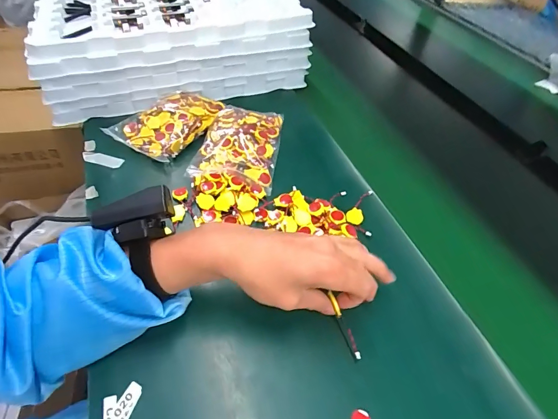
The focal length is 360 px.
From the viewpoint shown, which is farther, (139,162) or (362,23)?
(362,23)

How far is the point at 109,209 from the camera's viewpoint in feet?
1.026

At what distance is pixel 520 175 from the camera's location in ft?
2.112

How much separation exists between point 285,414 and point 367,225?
0.226m

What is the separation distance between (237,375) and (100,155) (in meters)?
0.353

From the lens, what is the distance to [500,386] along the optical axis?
0.338 metres

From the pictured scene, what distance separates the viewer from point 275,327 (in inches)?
14.12

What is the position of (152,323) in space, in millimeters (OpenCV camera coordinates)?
(-112, 99, 312)

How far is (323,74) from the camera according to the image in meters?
0.666

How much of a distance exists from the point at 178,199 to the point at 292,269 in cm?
21.7

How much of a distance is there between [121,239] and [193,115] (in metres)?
0.276

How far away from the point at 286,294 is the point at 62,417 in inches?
14.70

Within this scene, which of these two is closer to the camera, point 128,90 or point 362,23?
point 128,90

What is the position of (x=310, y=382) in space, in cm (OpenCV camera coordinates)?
(2.6, 15.4, 33.5)

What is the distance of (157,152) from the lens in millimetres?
480

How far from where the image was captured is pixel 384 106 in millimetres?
935

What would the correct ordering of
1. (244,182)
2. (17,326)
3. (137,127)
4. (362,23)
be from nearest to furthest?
(17,326), (244,182), (137,127), (362,23)

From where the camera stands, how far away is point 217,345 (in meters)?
0.339

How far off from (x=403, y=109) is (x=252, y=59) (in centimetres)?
49.7

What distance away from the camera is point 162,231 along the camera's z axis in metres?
0.325

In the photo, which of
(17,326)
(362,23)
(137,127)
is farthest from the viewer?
(362,23)

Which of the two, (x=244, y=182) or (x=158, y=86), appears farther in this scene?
(x=158, y=86)

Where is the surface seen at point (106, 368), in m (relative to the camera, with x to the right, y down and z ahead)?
(-0.156, 0.141, 0.318)
